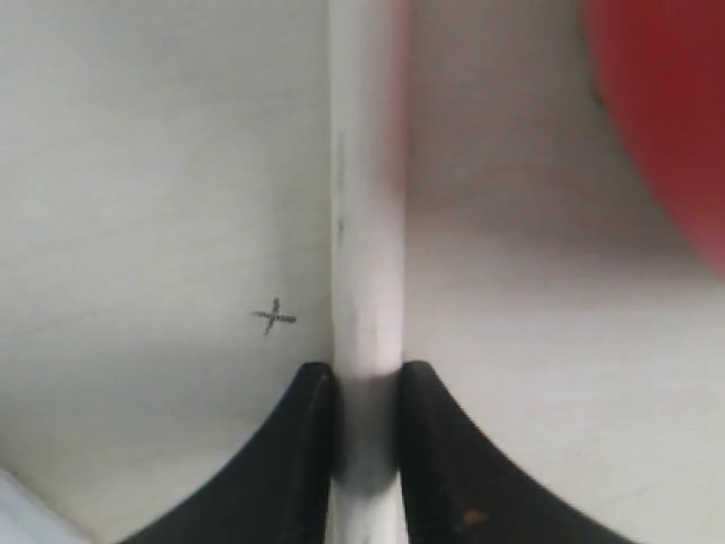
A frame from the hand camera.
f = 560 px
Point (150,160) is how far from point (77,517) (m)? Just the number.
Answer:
0.094
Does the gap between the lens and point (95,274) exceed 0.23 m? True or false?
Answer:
False.
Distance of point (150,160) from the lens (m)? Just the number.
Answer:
0.117
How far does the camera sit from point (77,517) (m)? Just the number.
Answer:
0.142
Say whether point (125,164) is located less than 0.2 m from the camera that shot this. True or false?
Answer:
True.
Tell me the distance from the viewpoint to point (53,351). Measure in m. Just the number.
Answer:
0.133
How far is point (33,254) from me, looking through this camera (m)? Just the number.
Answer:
0.127
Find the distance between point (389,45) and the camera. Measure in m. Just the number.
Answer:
0.100
